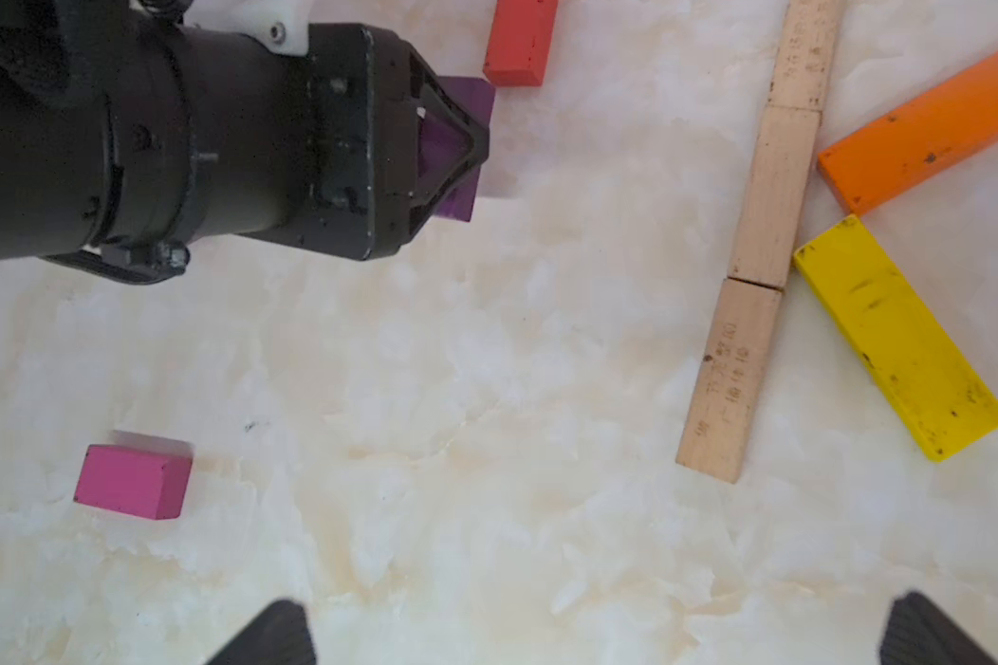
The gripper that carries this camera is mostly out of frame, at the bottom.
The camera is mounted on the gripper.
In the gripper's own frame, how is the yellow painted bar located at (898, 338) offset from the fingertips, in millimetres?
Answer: Right 120 mm / down 44 mm / forward 149 mm.
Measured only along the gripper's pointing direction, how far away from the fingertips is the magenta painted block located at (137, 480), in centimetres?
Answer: 19 cm.
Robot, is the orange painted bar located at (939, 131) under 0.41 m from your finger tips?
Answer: Yes.
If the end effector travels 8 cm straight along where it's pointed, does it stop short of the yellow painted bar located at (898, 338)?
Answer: Yes.
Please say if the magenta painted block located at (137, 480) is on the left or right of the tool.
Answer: Left.
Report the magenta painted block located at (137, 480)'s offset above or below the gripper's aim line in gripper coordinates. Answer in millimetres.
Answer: Down 152 mm.
